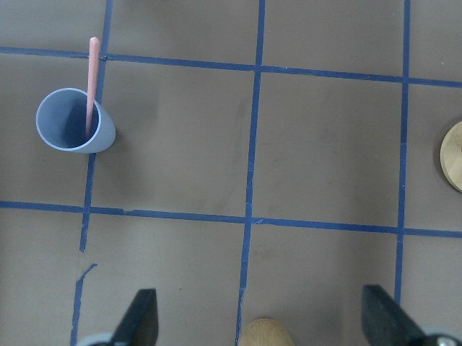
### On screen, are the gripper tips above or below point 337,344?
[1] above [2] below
[1]

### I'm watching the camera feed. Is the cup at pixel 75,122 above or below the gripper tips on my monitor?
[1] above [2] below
[1]

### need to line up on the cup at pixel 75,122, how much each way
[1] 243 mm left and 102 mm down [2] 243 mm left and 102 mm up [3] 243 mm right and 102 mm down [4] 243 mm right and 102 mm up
[2]

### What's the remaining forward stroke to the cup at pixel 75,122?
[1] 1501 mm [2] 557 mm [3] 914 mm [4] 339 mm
[4]

